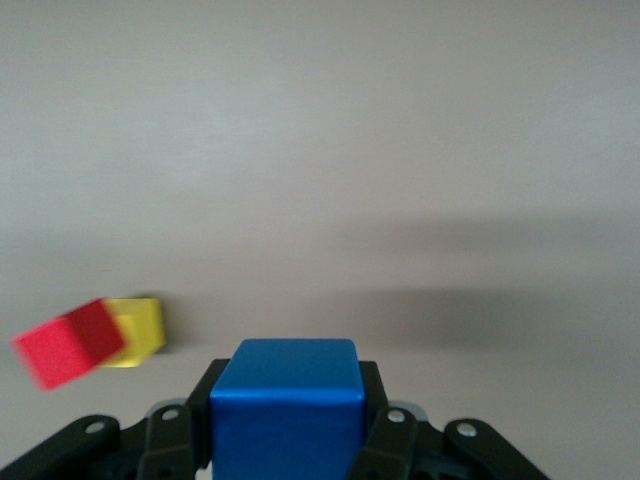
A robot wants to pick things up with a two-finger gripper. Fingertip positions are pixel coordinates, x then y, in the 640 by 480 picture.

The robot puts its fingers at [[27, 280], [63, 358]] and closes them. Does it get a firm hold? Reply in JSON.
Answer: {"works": false, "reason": "finger_hits_object"}

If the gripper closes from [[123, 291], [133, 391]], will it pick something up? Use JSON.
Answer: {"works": false, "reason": "slips"}

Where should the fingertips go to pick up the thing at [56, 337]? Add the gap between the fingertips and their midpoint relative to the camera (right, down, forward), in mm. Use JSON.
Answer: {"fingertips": [[55, 299], [110, 374]], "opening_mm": 76, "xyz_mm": [-197, 79, 316]}

